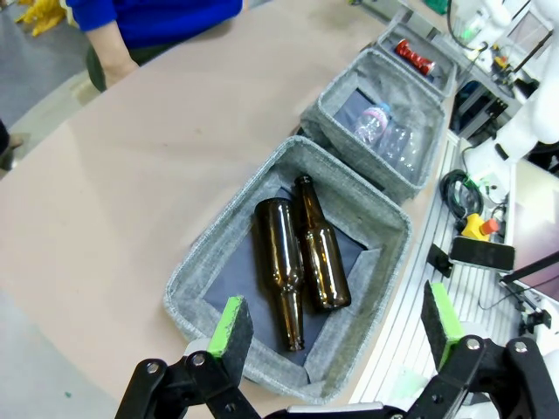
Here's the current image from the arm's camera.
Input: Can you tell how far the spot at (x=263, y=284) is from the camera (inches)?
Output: ~16.0 in
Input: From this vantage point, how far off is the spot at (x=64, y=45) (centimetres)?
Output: ~151.3 cm
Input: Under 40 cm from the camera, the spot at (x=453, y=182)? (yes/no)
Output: no
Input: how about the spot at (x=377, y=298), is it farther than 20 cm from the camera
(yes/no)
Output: yes
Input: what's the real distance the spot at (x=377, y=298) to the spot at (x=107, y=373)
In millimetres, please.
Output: ~356 mm
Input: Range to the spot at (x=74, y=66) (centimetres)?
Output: ~147.9 cm
